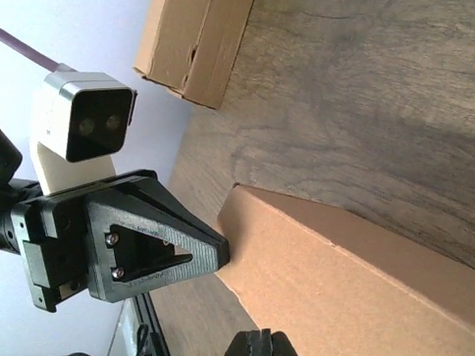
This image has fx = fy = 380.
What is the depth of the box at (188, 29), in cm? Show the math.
Actual size ≈ 12.2 cm
Opposite edges: (147, 16), (238, 45)
Apparent size = sqrt((238 - 147)^2 + (45 - 16)^2) = 96 px
Distance from the camera = focal length * actual size / apparent size = 380 * 12.2 / 96 = 48.3 cm
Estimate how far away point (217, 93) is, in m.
0.510
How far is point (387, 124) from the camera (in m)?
0.258
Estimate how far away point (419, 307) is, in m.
0.110
